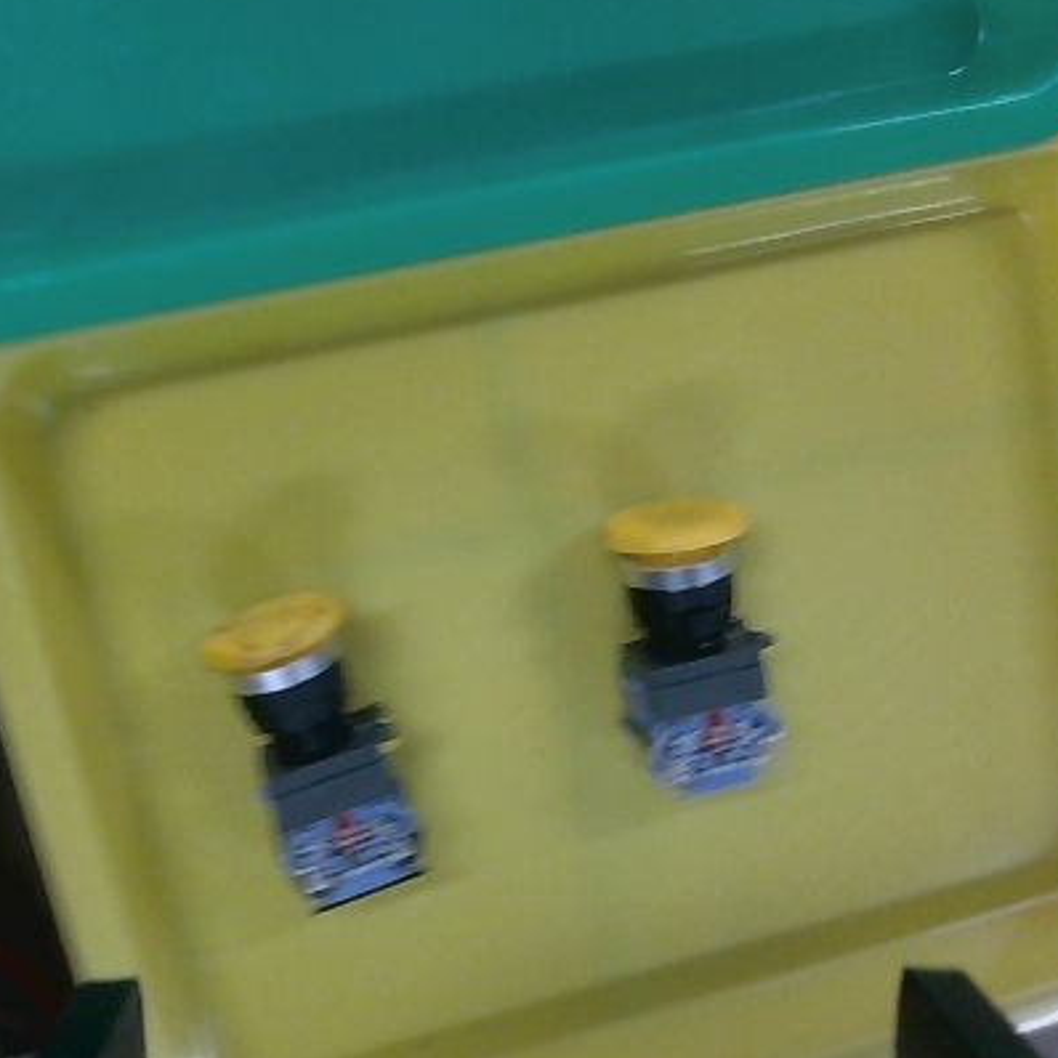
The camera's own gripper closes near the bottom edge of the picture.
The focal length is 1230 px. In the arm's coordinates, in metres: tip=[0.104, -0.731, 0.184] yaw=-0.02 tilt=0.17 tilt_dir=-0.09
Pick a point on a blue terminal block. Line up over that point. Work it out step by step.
Blue terminal block: pixel (349, 833)
Where the gripper would land: (369, 723)
Error right in the image ≈ -0.006 m
Error up in the image ≈ -0.027 m
Image right, in the arm's axes = (cos(yaw), sin(yaw)) = (cos(-0.02), sin(-0.02)) = (1.000, -0.020)
Image up, in the arm's axes = (-sin(yaw), cos(yaw)) = (0.020, 1.000)
Move = error right × image right + error up × image up = -0.006 × (1.000, -0.020) + (-0.027) × (0.020, 1.000) = (-0.007, -0.027) m
New position = tip + move = (0.104, -0.731) + (-0.007, -0.027) = (0.097, -0.758) m
Length of the move = √((-0.007)² + (-0.027)²) = 0.028 m
Lined up already (within 0.02 m)? 0.028 ≥ 0.02, so no
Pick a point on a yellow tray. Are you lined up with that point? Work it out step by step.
Yellow tray: pixel (929, 368)
Where the gripper would land: (369, 723)
Error right in the image ≈ 0.161 m
Error up in the image ≈ 0.089 m
Image right, in the arm's axes = (cos(yaw), sin(yaw)) = (cos(-0.02), sin(-0.02)) = (1.000, -0.020)
Image up, in the arm's axes = (-sin(yaw), cos(yaw)) = (0.020, 1.000)
Move = error right × image right + error up × image up = 0.161 × (1.000, -0.020) + 0.089 × (0.020, 1.000) = (0.163, 0.086) m
New position = tip + move = (0.104, -0.731) + (0.163, 0.086) = (0.267, -0.645) m
Length of the move = √(0.163² + 0.086²) = 0.184 m
Lined up (within 0.02 m)? 0.184 ≥ 0.02, so no
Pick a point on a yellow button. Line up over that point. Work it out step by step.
Yellow button: pixel (285, 628)
Where the gripper would land: (369, 723)
Error right in the image ≈ -0.021 m
Error up in the image ≈ 0.027 m
Image right, in the arm's axes = (cos(yaw), sin(yaw)) = (cos(-0.02), sin(-0.02)) = (1.000, -0.020)
Image up, in the arm's axes = (-sin(yaw), cos(yaw)) = (0.020, 1.000)
Move = error right × image right + error up × image up = -0.021 × (1.000, -0.020) + 0.027 × (0.020, 1.000) = (-0.020, 0.027) m
New position = tip + move = (0.104, -0.731) + (-0.020, 0.027) = (0.084, -0.704) m
Length of the move = √((-0.020)² + 0.027²) = 0.034 m
Lined up already (within 0.02 m)? 0.034 ≥ 0.02, so no
